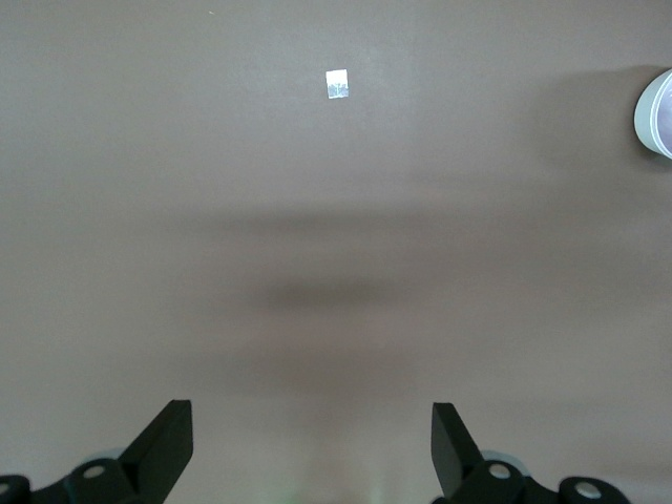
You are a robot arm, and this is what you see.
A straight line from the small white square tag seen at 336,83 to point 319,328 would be thirty-two centimetres long.
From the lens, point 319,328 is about fifty-seven centimetres away.
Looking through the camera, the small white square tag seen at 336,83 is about forty-eight centimetres away.
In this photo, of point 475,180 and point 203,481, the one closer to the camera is point 475,180.
